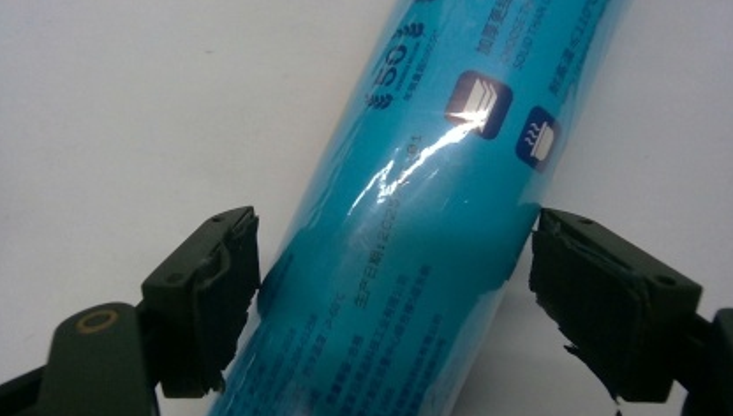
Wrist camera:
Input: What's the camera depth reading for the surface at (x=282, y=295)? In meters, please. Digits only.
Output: 0.082
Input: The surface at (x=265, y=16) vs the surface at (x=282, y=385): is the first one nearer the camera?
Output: No
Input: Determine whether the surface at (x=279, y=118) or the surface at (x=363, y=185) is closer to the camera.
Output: surface at (x=363, y=185)
